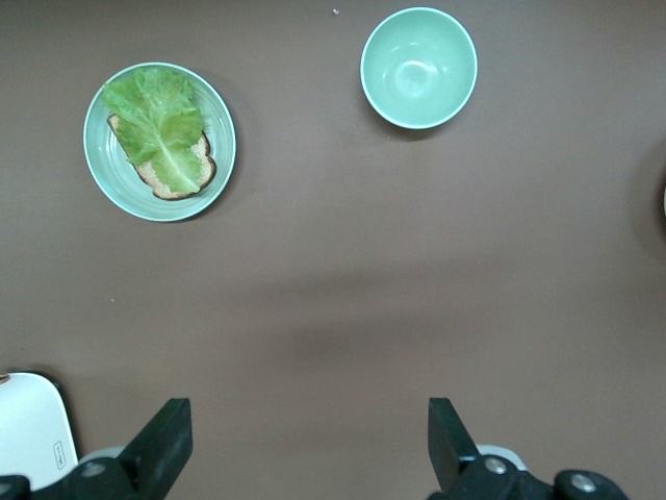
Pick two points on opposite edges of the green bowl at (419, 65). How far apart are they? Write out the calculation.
Physical size ≈ 13.6 cm
Opposite edges: (360, 68), (477, 68)
Size in the image = 477 - 360 = 117 px
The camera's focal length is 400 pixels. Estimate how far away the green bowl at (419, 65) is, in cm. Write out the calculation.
Depth = focal length × physical size / size in the image = 400 × 13.6 / 117 = 46.5 cm
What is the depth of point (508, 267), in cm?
54.3
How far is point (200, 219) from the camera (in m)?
0.552
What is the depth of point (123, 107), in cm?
49.5
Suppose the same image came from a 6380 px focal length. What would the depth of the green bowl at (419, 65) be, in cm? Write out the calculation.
Depth = focal length × physical size / size in the image = 6380 × 13.6 / 117 = 741.6 cm
